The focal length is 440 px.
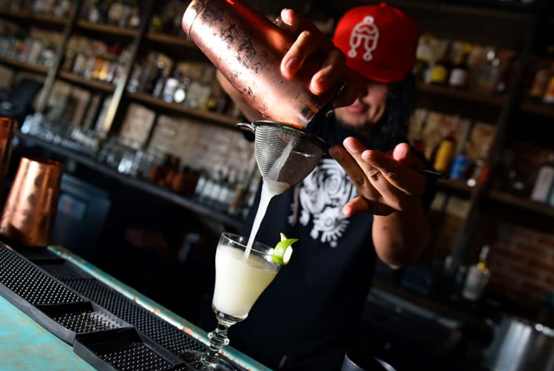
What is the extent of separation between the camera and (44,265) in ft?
3.69

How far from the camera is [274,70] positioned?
2.95 ft

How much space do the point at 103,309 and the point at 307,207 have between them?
2.54 feet

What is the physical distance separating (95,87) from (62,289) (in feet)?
13.2

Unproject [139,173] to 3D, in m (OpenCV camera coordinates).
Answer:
(-1.11, -0.10, 3.55)

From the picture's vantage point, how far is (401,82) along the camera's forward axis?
5.11ft

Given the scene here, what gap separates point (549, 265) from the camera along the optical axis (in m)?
2.76

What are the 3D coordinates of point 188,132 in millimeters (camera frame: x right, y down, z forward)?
(-841, -502, 4184)

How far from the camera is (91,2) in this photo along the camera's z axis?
191 inches

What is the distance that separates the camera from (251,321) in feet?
4.74

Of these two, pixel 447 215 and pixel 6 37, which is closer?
pixel 447 215

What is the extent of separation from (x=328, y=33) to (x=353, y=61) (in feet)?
6.51

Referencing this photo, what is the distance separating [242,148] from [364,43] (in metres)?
2.48

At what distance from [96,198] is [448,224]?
7.74 ft

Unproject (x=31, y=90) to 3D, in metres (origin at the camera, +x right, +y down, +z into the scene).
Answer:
(-2.48, -0.95, 4.46)

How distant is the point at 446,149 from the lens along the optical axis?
2847 mm

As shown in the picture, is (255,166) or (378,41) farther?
(255,166)

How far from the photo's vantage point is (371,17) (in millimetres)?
1447

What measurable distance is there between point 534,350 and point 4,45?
5578 millimetres

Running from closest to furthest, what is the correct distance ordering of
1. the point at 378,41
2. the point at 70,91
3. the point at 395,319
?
the point at 378,41 < the point at 395,319 < the point at 70,91

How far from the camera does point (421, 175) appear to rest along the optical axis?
2.98 ft

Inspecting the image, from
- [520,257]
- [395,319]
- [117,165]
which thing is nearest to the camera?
[395,319]
